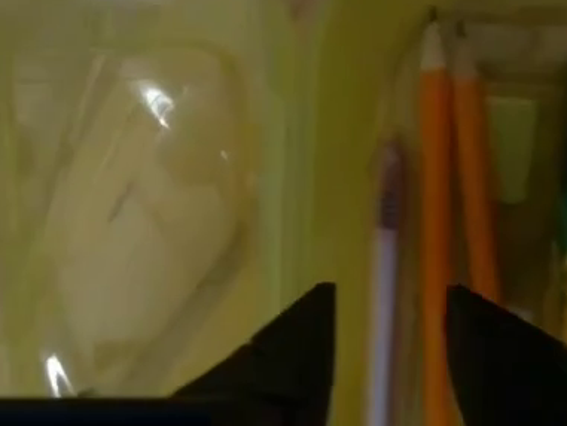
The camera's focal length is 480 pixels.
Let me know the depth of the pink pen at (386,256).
12.6 centimetres
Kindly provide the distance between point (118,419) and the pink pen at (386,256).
9.8 centimetres
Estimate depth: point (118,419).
3.6 centimetres
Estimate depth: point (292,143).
13.6 centimetres
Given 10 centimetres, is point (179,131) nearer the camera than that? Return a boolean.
False
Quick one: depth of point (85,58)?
14.8 centimetres
